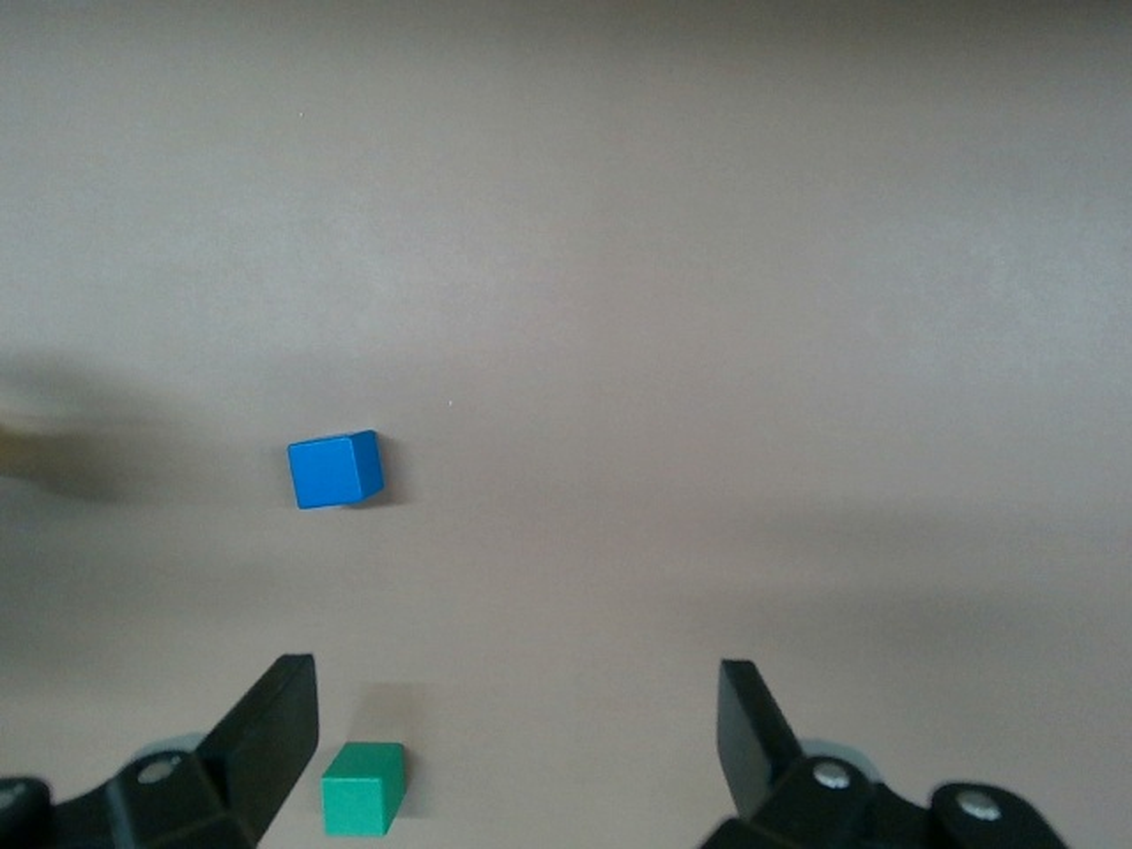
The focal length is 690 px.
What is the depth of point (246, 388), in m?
0.55
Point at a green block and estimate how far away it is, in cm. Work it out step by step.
Position in the image: (363, 782)
Opposite edges: (322, 789), (404, 789)
Apparent size = 404 - 322 = 82 px
Physical size: about 6.3 cm
Distance from the camera = focal length * physical size / apparent size = 690 * 6.3 / 82 = 53.0 cm
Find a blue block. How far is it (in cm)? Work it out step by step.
Position in the image: (336, 469)
Opposite edges: (291, 477), (381, 463)
Apparent size = sqrt((381 - 291)^2 + (477 - 463)^2) = 91 px
Physical size: about 6.6 cm
Distance from the camera = focal length * physical size / apparent size = 690 * 6.6 / 91 = 50.0 cm
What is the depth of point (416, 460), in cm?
54.3
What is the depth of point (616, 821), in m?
0.56
